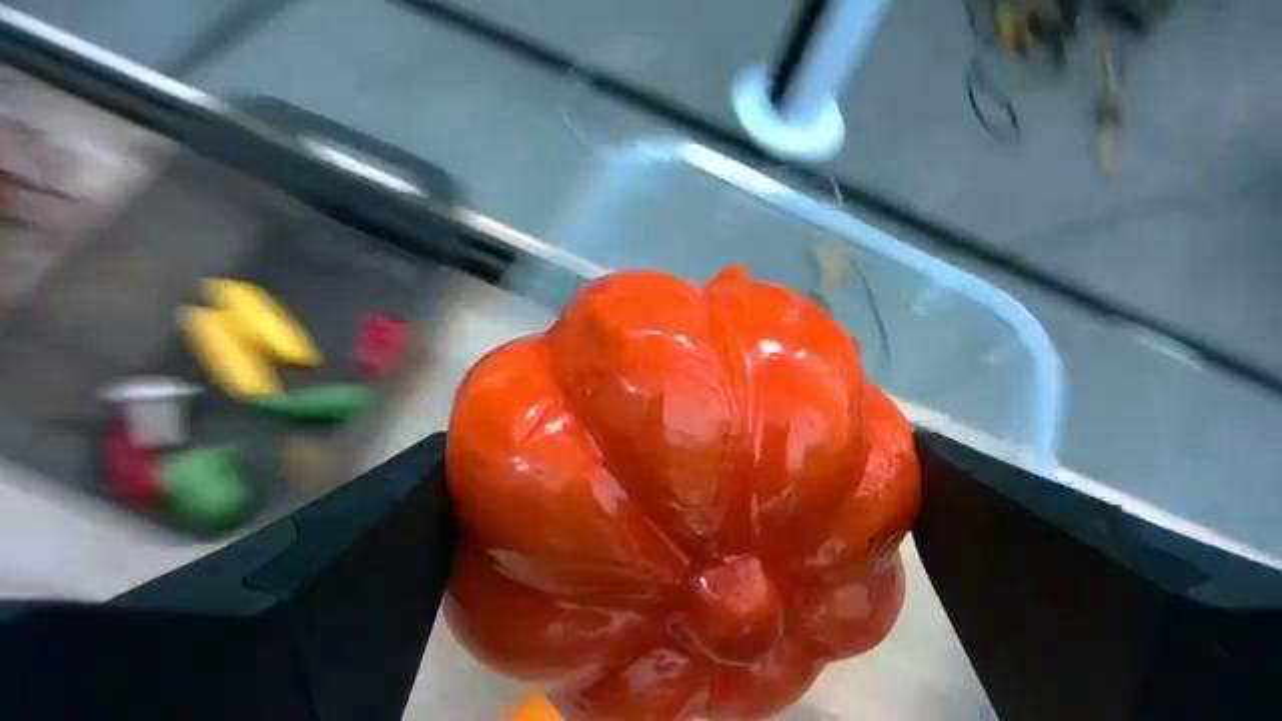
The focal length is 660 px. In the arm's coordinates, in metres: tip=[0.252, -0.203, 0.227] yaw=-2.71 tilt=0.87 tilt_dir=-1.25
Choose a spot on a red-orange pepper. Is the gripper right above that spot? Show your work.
Red-orange pepper: pixel (682, 471)
Spot straight below the gripper: (702, 468)
Offset right in the image ≈ -0.009 m
Offset up in the image ≈ -0.011 m
Image right, in the arm's axes = (cos(yaw), sin(yaw)) = (cos(-2.71), sin(-2.71)) = (-0.908, -0.418)
Image up, in the arm's axes = (-sin(yaw), cos(yaw)) = (0.418, -0.908)
Move = offset right × image right + offset up × image up = -0.009 × (-0.908, -0.418) + (-0.011) × (0.418, -0.908) = (0.004, 0.014) m
Goal = tip + move = (0.252, -0.203) + (0.004, 0.014) = (0.256, -0.189) m
Length of the move = √(0.004² + 0.014²) = 0.015 m
Lined up (within 0.02 m)? 0.015 < 0.02, so yes
